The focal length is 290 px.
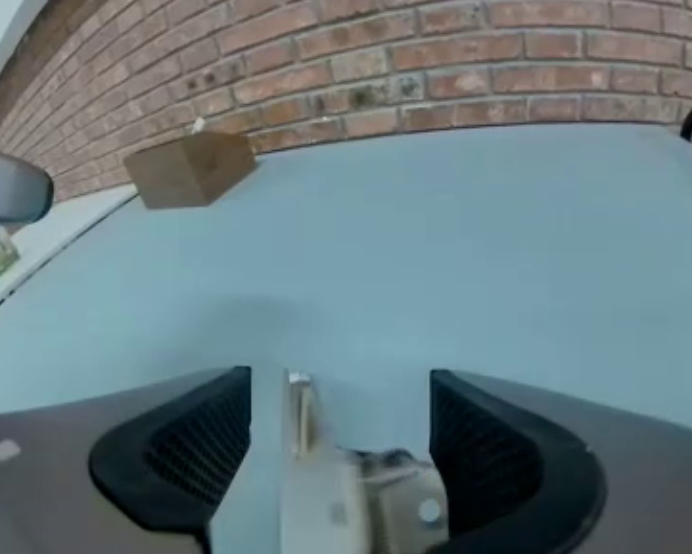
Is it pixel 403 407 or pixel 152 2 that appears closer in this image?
pixel 403 407

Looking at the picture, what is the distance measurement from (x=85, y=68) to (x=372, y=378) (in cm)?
111.7

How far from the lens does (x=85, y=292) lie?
0.324 metres

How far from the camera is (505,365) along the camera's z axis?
159 millimetres

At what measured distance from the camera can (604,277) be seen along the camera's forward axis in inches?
7.04

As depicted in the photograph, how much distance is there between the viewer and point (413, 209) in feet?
1.002

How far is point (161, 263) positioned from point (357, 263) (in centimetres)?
25.7

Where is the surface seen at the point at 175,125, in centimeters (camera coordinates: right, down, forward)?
(-45.4, -38.9, 62.4)

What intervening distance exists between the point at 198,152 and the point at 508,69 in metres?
0.559

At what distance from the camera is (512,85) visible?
1.347ft

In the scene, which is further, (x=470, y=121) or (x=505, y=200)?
(x=470, y=121)

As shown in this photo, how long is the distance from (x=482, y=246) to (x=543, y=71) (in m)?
0.430

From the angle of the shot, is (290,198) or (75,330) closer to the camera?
(75,330)

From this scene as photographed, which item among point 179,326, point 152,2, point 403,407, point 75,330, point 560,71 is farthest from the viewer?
point 152,2

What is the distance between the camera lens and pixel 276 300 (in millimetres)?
245

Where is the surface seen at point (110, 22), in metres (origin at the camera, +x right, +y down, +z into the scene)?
(-0.629, -0.648, 0.442)

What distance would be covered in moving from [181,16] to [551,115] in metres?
0.813

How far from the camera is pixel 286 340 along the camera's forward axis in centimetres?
21.2

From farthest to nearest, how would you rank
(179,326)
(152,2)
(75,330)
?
1. (152,2)
2. (75,330)
3. (179,326)

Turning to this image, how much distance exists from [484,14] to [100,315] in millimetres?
720

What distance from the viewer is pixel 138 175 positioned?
1.463ft

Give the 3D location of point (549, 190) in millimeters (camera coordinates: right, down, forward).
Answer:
(230, -90, 277)

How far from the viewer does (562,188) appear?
27.3 centimetres
